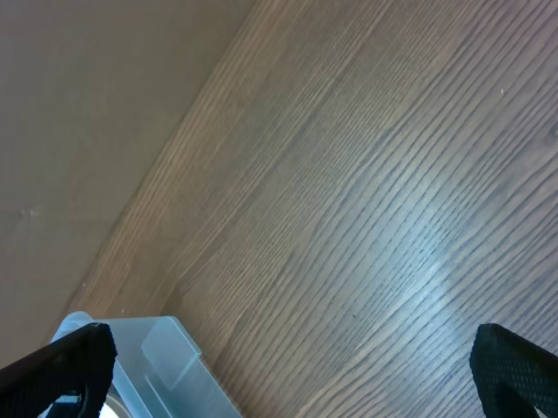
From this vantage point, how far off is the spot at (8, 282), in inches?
Approximately 20.4 inches.
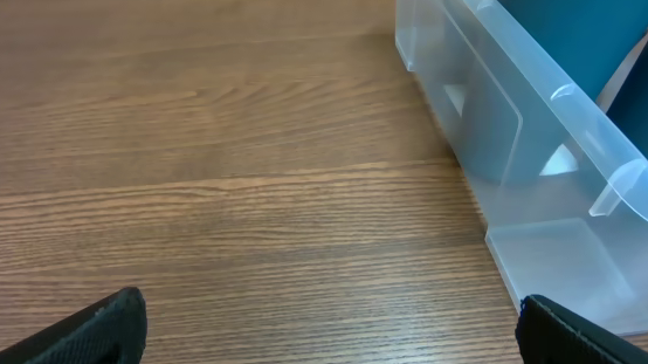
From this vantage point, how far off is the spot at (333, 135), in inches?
Approximately 13.0 inches.
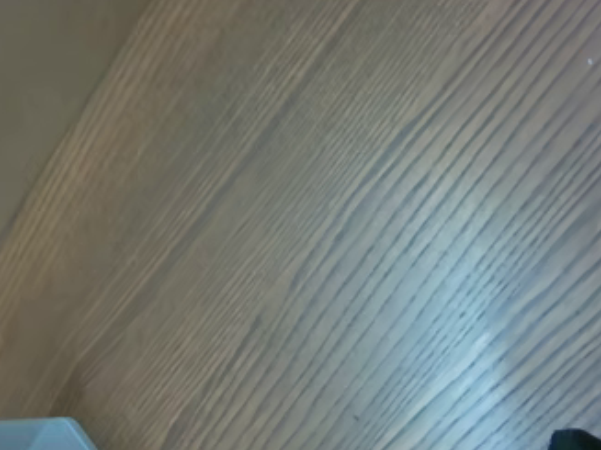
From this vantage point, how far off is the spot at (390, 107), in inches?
Approximately 15.9 inches.
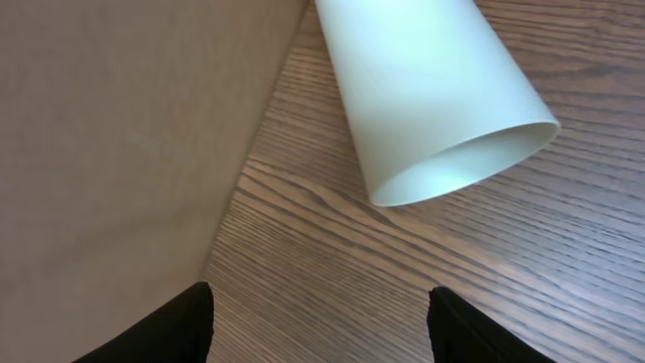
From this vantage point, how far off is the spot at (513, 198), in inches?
Approximately 7.4 inches.
